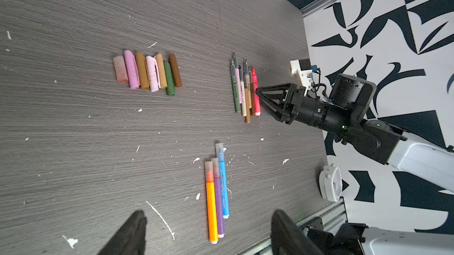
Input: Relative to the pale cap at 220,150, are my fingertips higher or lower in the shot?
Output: Lower.
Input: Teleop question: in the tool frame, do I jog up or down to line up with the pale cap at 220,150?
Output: Down.
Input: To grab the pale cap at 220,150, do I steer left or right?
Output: Right.
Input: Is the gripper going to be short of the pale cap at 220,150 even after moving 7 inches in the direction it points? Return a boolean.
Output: True
